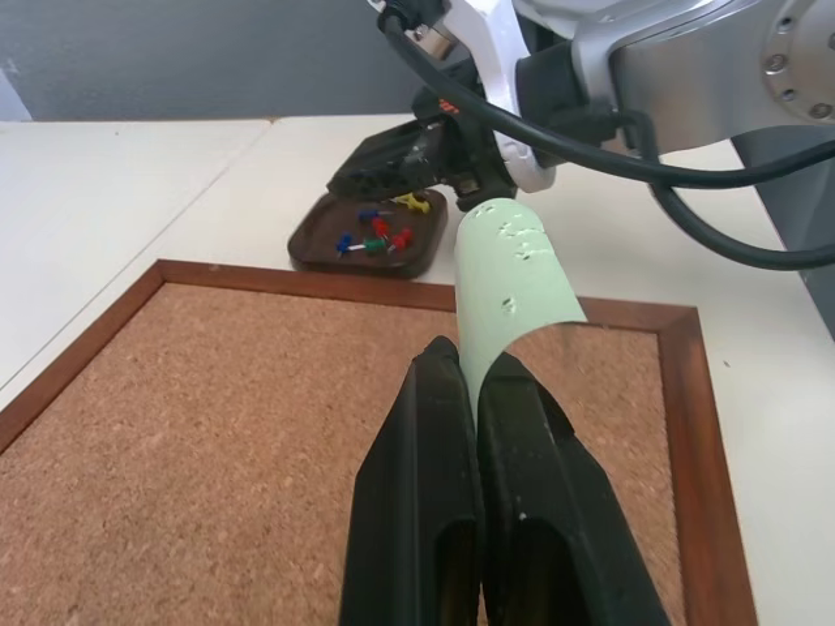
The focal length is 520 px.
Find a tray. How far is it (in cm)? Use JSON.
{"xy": [315, 243], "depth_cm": 31.5}
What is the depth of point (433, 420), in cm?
6.7
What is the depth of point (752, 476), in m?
0.19
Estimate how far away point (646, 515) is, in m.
0.17
